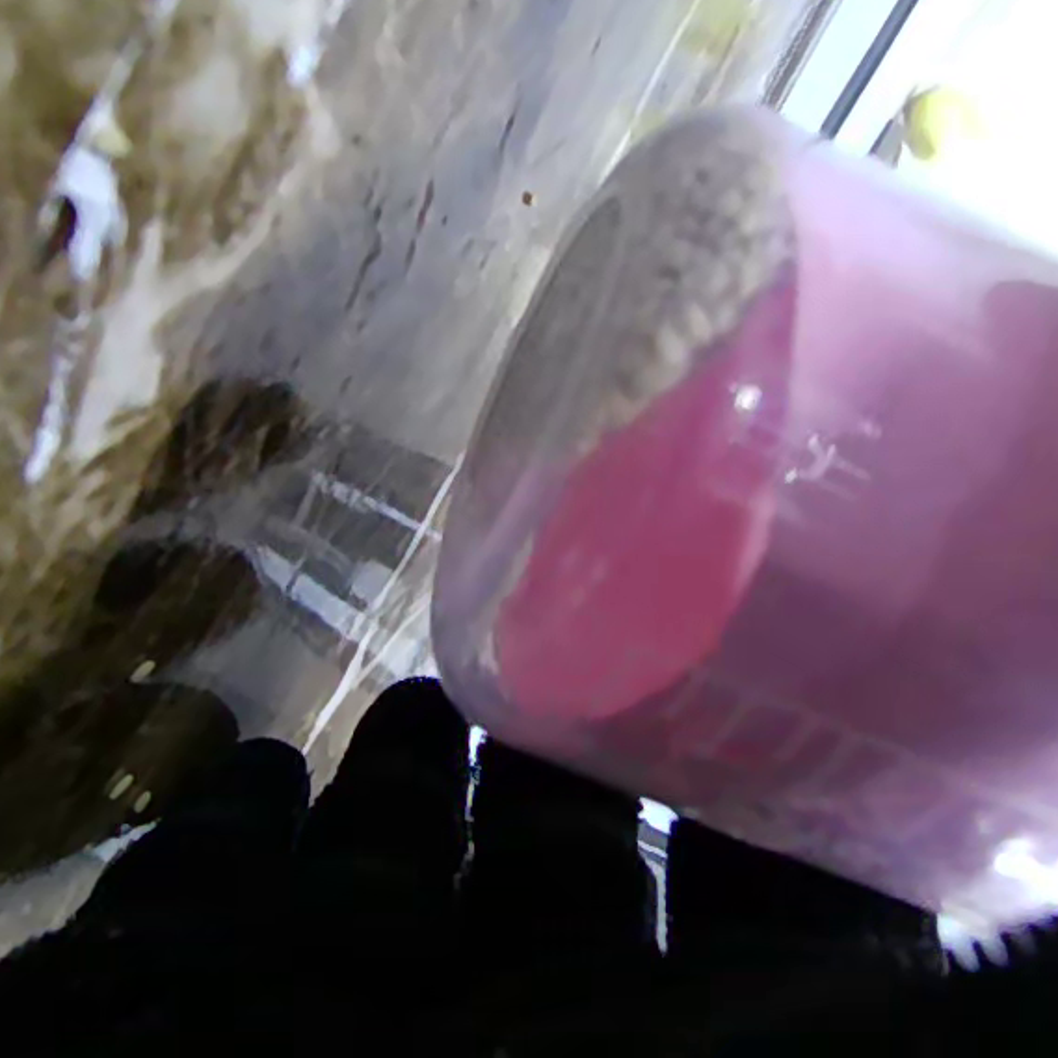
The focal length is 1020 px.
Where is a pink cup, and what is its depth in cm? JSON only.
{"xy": [852, 584], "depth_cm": 8.0}
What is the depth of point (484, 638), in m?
0.09
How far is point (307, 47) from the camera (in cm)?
8.2
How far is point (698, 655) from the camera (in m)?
0.08
